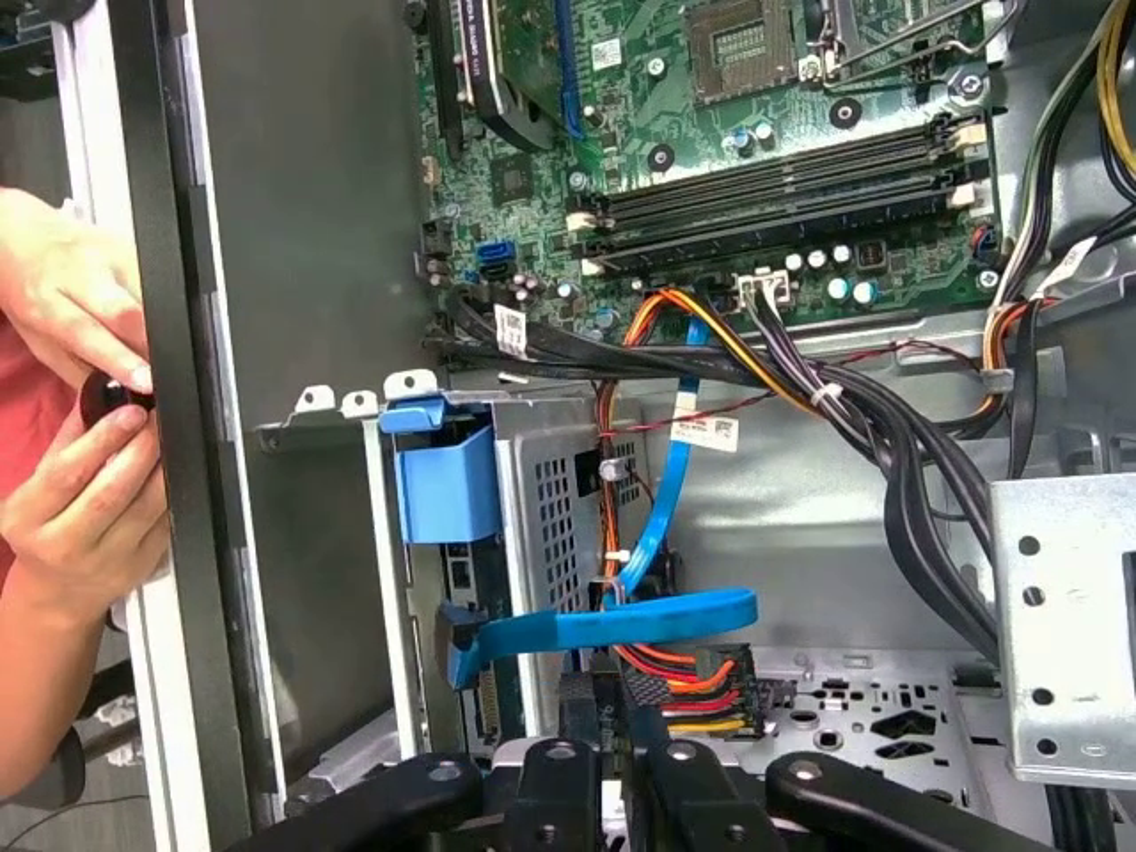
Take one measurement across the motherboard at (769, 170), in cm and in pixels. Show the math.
Actual size ≈ 24.4 cm
Edge pixels: (423, 170), (993, 170)
Apparent size = 993 - 423 = 570 px
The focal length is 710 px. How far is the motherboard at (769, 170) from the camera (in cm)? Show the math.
Depth = focal length * actual size / apparent size = 710 * 24.4 / 570 = 30.4 cm
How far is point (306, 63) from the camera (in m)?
0.27
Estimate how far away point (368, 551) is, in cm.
28.4
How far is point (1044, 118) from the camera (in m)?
0.25
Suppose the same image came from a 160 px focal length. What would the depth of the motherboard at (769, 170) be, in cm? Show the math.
Depth = focal length * actual size / apparent size = 160 * 24.4 / 570 = 6.8 cm
